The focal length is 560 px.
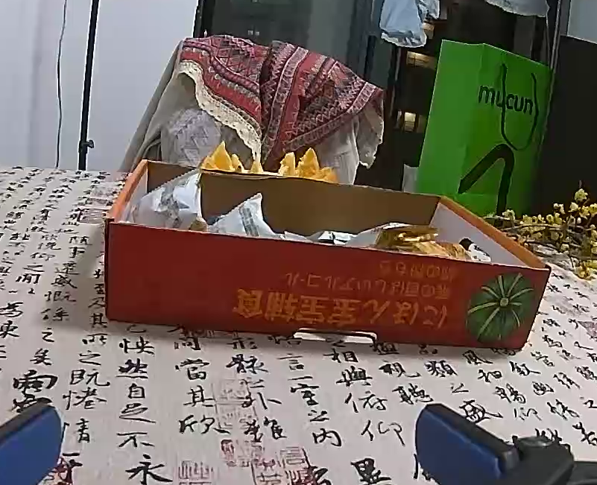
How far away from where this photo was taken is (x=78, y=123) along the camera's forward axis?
5.835ft

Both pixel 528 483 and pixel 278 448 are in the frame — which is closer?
pixel 528 483

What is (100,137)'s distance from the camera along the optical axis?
5.996 ft

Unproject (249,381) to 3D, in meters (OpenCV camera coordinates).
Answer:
(-0.028, 0.082, 0.321)

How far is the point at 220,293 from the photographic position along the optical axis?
0.364 metres

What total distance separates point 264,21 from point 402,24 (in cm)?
88.5

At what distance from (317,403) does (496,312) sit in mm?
173

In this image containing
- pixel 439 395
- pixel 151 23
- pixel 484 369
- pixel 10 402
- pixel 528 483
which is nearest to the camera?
pixel 528 483

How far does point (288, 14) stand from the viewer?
2.130 m

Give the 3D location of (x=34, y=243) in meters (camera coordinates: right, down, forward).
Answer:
(-0.241, -0.001, 0.472)

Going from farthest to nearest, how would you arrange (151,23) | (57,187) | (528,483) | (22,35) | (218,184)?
1. (151,23)
2. (22,35)
3. (57,187)
4. (218,184)
5. (528,483)

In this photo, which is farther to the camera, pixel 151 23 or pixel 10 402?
pixel 151 23

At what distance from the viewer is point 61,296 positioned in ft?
1.253

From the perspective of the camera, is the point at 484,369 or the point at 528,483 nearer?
the point at 528,483

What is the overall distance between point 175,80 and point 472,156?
0.815 m

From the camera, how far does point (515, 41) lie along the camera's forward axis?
3.244 metres

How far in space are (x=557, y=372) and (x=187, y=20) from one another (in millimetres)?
1851

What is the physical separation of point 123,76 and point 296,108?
82.4 cm

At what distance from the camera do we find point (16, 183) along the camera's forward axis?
0.667 m

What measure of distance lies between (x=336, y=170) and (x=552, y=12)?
2.364m

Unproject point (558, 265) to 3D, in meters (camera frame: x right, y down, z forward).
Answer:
(0.350, 0.027, 0.691)

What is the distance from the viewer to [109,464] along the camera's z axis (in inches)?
9.04

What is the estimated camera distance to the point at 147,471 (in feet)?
0.756
